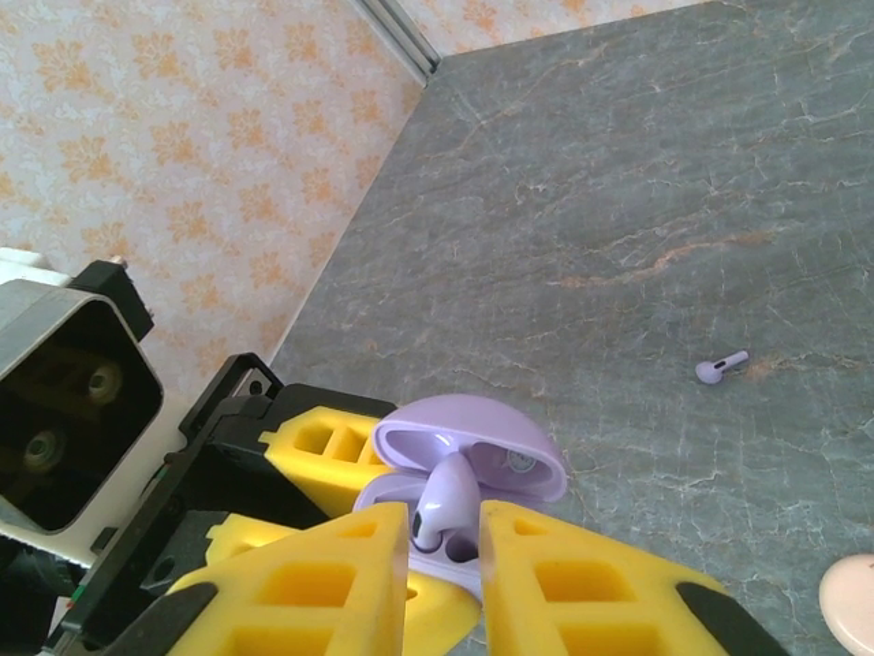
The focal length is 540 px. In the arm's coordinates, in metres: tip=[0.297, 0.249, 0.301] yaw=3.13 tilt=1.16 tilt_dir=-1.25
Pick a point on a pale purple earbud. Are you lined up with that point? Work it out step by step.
Pale purple earbud: at (451, 499)
Spot straight below the gripper: (768, 630)
Error right in the image ≈ -0.011 m
Error up in the image ≈ 0.010 m
Image right, in the arm's axes = (cos(yaw), sin(yaw)) = (cos(3.13), sin(3.13)) = (-1.000, 0.012)
Image up, in the arm's axes = (-sin(yaw), cos(yaw)) = (-0.012, -1.000)
Move = error right × image right + error up × image up = -0.011 × (-1.000, 0.012) + 0.010 × (-0.012, -1.000) = (0.011, -0.010) m
Target = tip + move = (0.297, 0.249) + (0.011, -0.010) = (0.308, 0.239) m
Distance to move = √(0.011² + (-0.010)²) = 0.015 m
Lined up (within 0.02 m)? 0.015 < 0.02, so yes
